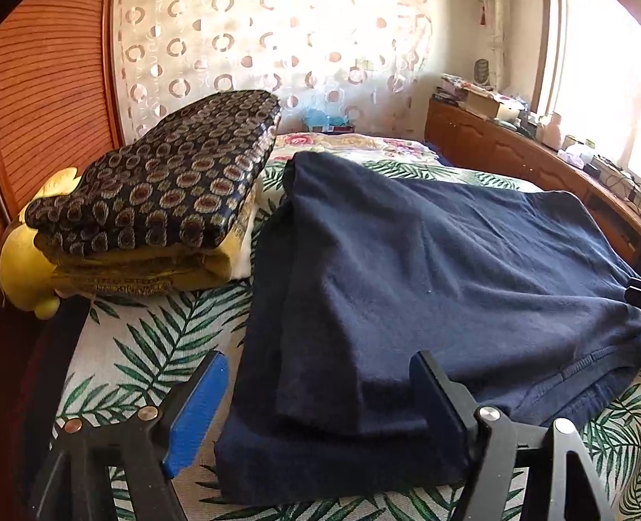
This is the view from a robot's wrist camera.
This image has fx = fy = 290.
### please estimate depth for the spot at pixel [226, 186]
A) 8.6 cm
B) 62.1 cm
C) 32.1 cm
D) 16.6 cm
D) 16.6 cm

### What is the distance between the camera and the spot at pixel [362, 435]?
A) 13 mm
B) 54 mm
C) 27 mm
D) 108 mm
D) 108 mm

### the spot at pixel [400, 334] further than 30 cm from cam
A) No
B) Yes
A) No

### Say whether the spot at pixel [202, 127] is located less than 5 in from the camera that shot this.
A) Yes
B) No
B) No

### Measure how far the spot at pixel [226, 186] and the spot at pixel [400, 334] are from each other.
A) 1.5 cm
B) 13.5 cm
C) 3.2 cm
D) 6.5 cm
B) 13.5 cm

